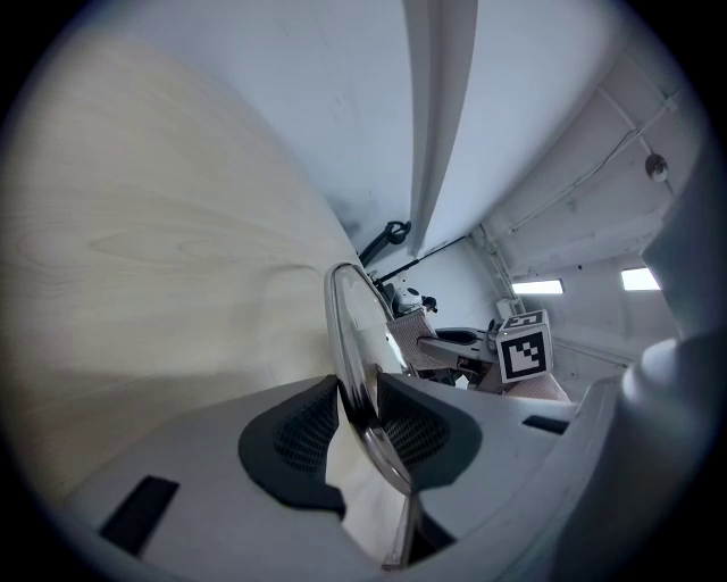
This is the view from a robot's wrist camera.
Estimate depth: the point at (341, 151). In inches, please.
About 27.2 in.

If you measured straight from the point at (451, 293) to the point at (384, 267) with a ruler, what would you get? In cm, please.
About 166.2 cm.

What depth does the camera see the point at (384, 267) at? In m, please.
About 3.396 m.

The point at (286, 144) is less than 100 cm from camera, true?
Yes.

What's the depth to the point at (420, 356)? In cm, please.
About 28.4 cm.

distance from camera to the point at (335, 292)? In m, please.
About 0.129 m.

